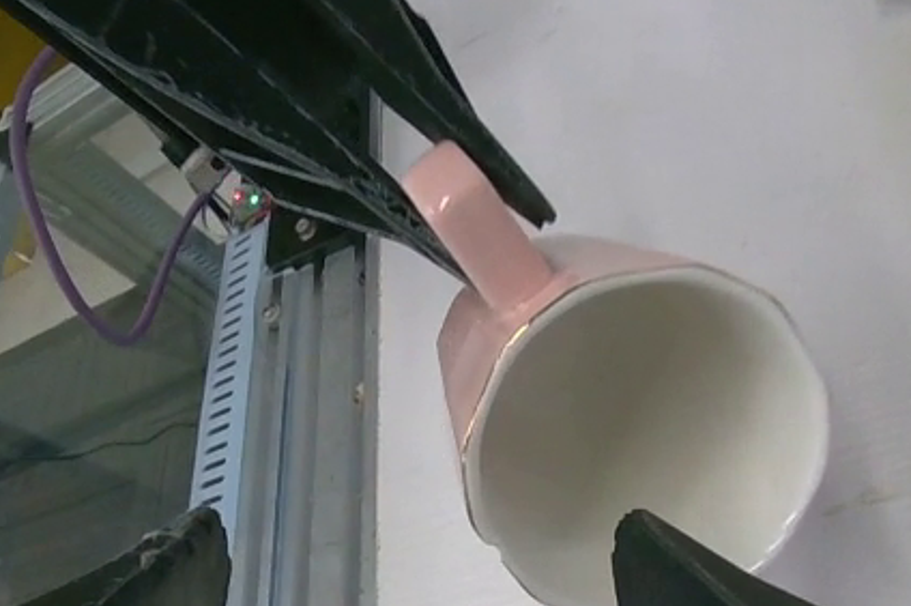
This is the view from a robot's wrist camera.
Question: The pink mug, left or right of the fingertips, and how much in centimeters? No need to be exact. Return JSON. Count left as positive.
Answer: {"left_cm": -5}

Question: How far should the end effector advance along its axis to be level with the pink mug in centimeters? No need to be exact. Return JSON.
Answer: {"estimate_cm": 6}

